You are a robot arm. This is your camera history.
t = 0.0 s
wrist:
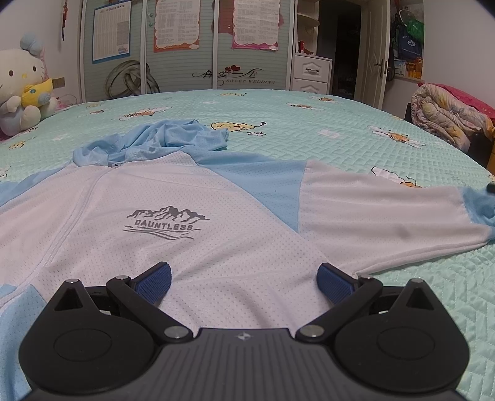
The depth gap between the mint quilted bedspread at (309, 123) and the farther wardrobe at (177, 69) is 1.226 m.
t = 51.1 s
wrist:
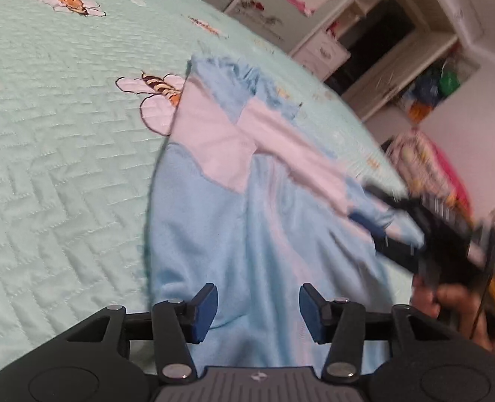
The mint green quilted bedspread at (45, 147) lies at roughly 0.158 m from the camera.
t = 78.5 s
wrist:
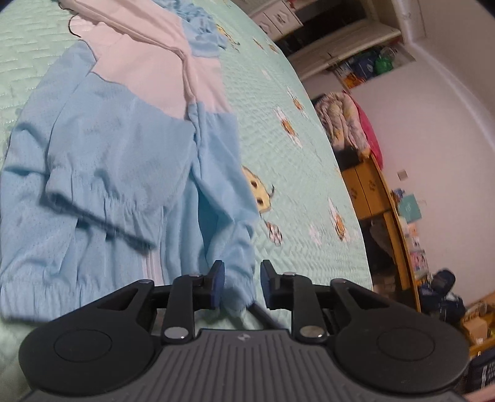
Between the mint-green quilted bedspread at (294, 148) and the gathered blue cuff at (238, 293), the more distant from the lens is the mint-green quilted bedspread.
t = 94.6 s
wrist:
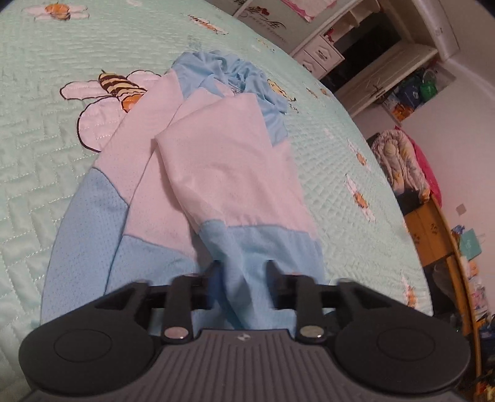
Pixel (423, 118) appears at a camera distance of 1.741 m.
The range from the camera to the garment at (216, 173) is 0.208 m.
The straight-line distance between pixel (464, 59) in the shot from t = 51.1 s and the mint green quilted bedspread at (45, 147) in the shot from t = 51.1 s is 3.382 m.
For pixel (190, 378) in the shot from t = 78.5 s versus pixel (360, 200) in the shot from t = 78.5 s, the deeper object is pixel (360, 200) in the shot from t = 78.5 s.
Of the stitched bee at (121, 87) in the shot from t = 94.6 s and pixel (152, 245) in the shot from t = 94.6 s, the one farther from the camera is the stitched bee at (121, 87) in the shot from t = 94.6 s.
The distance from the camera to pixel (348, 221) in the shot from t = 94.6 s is 0.392 m.
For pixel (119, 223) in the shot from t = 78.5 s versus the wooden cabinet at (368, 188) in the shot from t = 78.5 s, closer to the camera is pixel (119, 223) in the shot from t = 78.5 s.
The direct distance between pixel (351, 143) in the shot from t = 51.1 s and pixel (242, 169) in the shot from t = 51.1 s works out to 0.707 m.
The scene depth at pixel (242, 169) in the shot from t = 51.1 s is 0.283 m.
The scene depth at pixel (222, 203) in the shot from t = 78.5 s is 0.218 m.
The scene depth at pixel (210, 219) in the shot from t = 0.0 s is 0.178 m.
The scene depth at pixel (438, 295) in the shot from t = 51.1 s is 0.217 m.
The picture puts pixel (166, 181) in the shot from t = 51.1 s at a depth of 0.210 m.
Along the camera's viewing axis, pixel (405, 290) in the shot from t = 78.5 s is 1.198 m out.
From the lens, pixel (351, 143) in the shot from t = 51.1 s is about 0.876 m away.
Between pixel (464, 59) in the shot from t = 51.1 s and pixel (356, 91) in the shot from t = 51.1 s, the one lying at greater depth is pixel (356, 91) in the shot from t = 51.1 s.
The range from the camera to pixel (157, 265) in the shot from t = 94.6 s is 0.138 m.
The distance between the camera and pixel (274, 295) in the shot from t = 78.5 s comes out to 0.096 m.
